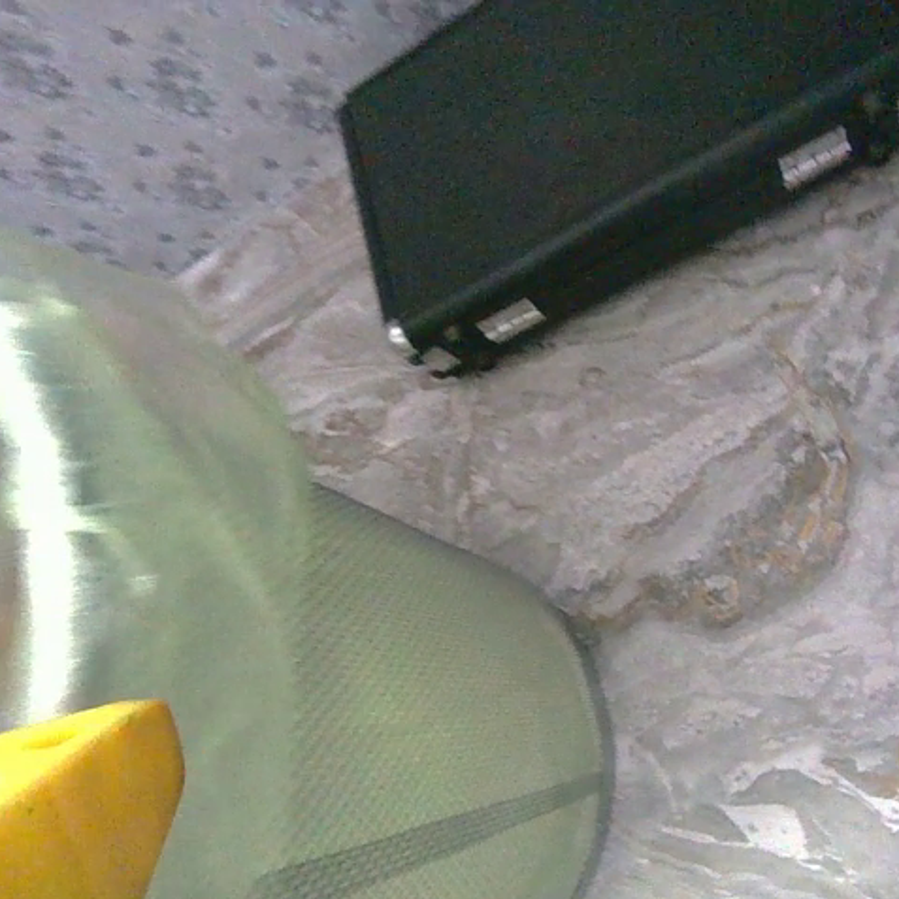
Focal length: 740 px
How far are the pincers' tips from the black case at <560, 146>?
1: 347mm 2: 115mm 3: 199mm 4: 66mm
1
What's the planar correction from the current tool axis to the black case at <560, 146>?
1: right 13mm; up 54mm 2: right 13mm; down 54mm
1
